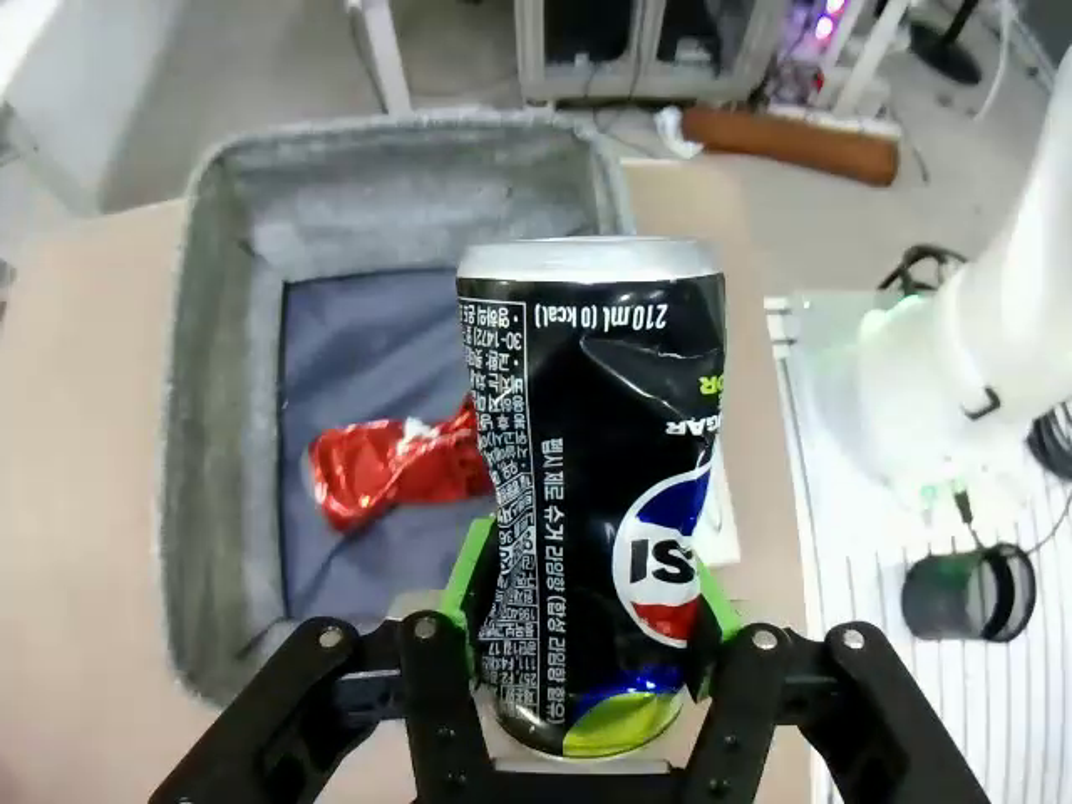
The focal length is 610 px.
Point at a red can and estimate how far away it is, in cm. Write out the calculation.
Location: (394, 468)
Edge pixels: (386, 420), (407, 505)
Size in pixels = √((407 − 386)² + (505 − 420)²) = 88 px
Real size ≈ 4.5 cm
Depth = focal length × real size ÷ size in pixels = 610 × 4.5 ÷ 88 = 31.2 cm
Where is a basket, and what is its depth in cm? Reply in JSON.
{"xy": [218, 335], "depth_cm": 31.0}
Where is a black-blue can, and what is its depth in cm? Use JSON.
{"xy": [595, 486], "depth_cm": 10.3}
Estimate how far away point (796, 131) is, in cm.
142.3
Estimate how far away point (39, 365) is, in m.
0.35
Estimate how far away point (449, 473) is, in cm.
30.1
